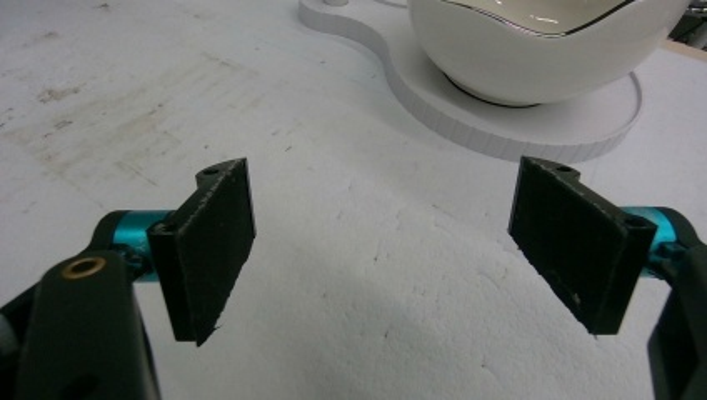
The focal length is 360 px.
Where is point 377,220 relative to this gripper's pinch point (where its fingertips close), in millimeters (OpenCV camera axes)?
(3, 4, 59)

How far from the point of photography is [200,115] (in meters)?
0.21

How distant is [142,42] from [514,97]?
25.1cm

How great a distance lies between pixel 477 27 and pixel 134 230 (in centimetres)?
15.9

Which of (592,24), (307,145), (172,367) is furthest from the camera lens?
(307,145)

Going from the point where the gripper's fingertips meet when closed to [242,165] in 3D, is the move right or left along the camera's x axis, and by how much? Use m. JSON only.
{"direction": "left", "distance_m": 0.042}

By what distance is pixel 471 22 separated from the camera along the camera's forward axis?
0.538 ft

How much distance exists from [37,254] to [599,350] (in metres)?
0.23

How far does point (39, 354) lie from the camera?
4.9 cm

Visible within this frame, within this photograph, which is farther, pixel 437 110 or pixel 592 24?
pixel 437 110

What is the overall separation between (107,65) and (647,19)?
0.976 feet

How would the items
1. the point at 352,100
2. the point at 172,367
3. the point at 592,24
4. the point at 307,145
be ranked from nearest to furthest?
the point at 172,367
the point at 592,24
the point at 307,145
the point at 352,100

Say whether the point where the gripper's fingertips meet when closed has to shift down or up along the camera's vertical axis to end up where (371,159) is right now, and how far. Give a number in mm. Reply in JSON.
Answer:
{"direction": "up", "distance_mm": 28}

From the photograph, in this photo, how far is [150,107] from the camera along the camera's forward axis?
213 millimetres

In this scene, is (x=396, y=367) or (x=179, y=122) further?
(x=179, y=122)

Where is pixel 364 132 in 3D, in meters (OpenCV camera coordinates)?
(0.007, -0.039, 0.209)

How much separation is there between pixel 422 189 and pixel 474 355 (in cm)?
8.2

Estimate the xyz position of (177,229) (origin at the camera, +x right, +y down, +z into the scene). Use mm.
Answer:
(-35, 6, 72)

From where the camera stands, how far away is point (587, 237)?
0.254ft

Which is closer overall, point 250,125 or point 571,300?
point 571,300

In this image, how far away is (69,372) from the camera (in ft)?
0.15

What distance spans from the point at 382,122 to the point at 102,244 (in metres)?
0.16

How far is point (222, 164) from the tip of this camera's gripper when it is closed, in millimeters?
50

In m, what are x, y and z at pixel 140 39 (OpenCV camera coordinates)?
(-0.153, -0.116, 0.259)

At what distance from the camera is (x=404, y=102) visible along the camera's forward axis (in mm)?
224

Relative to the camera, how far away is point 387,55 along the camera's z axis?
0.795 feet

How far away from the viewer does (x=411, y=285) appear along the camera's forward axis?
0.15 metres
